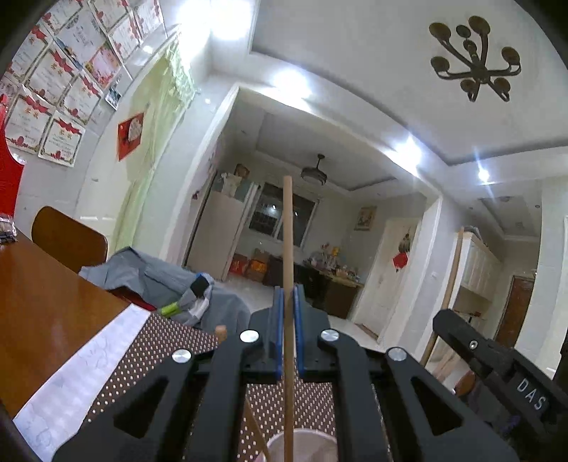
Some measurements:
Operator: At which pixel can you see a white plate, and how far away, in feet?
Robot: This image doesn't seem to have a white plate in it.
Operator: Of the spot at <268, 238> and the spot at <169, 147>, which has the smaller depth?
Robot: the spot at <169, 147>
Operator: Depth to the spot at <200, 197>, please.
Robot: 9.1 feet
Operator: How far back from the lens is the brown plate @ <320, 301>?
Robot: There isn't a brown plate in this view.
